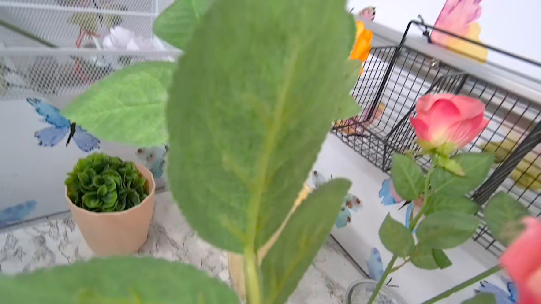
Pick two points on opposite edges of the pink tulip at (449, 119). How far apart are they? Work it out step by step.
True size ≈ 5.6 cm
Opposite edges: (439, 93), (460, 147)
Apparent size = √((460 - 439)² + (147 - 93)²) = 58 px
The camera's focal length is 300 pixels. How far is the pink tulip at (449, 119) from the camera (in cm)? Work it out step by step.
Depth = focal length × true size / apparent size = 300 × 5.6 / 58 = 29.0 cm
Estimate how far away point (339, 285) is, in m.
0.586
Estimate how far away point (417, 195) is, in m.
0.328
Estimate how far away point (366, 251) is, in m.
0.633
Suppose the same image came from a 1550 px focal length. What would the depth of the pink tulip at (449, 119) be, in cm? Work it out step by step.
Depth = focal length × true size / apparent size = 1550 × 5.6 / 58 = 149.7 cm
